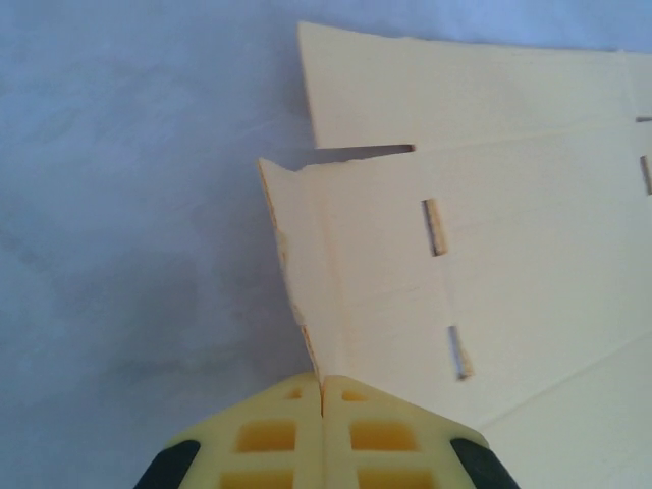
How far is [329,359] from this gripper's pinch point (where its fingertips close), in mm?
27

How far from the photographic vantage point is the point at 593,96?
0.623ft

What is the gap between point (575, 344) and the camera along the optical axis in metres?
0.17

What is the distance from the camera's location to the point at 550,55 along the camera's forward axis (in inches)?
7.09

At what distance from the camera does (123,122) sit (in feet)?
0.35

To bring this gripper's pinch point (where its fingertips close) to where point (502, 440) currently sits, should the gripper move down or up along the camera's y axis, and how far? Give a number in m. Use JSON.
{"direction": "down", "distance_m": 0.036}

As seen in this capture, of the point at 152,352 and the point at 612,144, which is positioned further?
the point at 612,144

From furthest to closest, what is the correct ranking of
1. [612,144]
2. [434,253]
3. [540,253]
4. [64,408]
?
1. [612,144]
2. [540,253]
3. [434,253]
4. [64,408]

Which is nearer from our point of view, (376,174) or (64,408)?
(64,408)

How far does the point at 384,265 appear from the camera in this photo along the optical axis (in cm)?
13.1

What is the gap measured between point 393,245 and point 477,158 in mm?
53

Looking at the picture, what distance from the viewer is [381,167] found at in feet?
0.44

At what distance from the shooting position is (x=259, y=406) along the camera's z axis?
7.4 centimetres

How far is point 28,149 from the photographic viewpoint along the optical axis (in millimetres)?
98

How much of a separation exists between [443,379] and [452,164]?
77 millimetres

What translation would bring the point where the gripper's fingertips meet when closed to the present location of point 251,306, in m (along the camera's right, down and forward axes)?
(-0.021, -0.018, 0.023)

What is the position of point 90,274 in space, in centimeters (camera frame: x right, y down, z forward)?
(-5.8, 0.7, 10.0)

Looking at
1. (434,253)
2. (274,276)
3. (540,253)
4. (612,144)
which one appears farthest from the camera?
(612,144)

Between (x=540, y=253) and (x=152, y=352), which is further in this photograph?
(x=540, y=253)

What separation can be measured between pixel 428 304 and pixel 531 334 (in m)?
0.05

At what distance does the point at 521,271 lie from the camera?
6.19 inches

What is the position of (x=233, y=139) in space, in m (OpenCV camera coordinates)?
(-0.026, -0.032, 0.119)

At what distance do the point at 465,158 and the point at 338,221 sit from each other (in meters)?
0.06

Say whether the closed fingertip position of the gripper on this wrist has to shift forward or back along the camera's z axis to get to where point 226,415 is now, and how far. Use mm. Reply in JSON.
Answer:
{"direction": "back", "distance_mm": 22}

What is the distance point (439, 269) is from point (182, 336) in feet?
0.29

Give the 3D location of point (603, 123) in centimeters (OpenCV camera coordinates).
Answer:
(13.7, -5.9, 19.1)

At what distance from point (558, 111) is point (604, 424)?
0.453 ft
